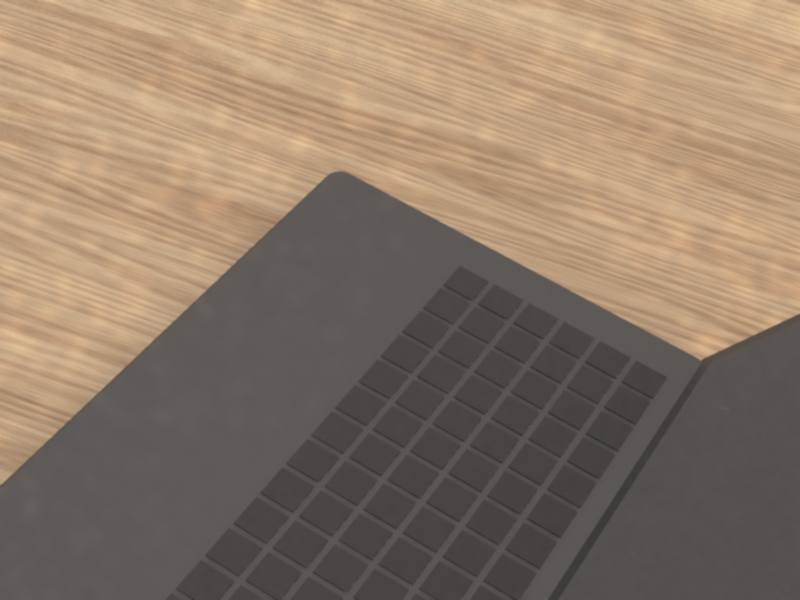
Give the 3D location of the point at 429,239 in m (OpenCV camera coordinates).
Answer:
(0.014, -0.029, 0.754)

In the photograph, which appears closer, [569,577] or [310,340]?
[569,577]

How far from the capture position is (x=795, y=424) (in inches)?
23.02

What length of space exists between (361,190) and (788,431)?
26.9 cm

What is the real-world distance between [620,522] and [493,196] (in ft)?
0.741

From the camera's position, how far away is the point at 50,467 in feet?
2.057

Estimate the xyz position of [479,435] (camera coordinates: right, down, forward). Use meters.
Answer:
(0.034, 0.059, 0.673)

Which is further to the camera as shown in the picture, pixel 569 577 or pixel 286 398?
pixel 286 398

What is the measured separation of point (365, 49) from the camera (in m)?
0.869

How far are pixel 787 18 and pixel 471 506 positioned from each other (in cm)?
45.6

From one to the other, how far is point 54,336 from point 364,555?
0.177 m

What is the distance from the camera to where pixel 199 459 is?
2.104 feet

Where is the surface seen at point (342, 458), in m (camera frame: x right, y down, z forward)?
(-0.024, 0.066, 0.654)

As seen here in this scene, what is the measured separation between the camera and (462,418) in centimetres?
67.8

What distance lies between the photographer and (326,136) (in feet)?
2.667

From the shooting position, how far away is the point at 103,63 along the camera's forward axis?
825 mm

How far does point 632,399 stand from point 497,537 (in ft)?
0.346

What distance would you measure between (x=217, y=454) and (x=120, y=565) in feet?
0.219

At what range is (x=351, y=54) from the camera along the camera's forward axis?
86.4 centimetres

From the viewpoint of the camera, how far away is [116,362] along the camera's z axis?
68.5 centimetres
